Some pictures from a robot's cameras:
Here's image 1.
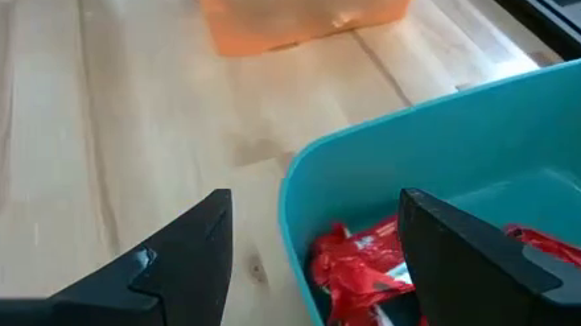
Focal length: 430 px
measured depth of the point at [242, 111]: 30.0cm
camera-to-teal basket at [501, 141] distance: 23.2cm
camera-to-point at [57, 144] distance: 28.5cm
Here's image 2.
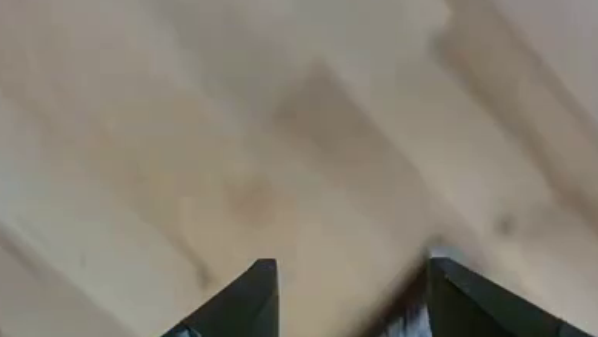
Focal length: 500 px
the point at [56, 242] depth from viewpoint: 20.1cm
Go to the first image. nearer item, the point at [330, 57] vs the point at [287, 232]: the point at [287, 232]
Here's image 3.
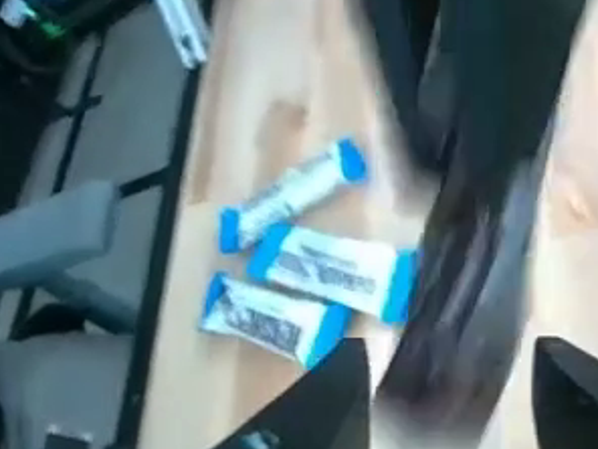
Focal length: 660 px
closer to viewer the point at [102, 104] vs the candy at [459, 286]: the candy at [459, 286]
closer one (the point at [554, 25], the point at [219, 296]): the point at [554, 25]
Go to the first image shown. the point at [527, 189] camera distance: 25.5cm
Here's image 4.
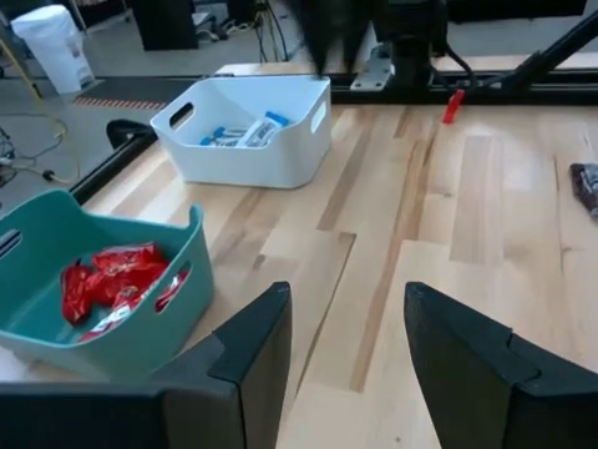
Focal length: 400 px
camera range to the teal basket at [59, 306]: 38.1cm
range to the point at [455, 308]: 8.6cm
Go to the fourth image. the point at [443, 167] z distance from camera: 44.8cm
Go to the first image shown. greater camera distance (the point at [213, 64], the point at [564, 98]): the point at [213, 64]
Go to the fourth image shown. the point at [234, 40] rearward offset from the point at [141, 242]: 359.7cm
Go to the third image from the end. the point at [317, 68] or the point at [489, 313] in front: the point at [489, 313]
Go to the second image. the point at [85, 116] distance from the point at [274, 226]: 8.0cm
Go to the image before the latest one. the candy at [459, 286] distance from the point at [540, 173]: 2.4cm
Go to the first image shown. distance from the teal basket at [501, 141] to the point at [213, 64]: 20.9cm
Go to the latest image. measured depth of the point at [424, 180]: 43.8cm
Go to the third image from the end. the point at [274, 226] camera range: 19.3cm
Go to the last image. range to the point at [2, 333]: 26.1cm
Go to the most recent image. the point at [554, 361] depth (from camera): 6.3cm
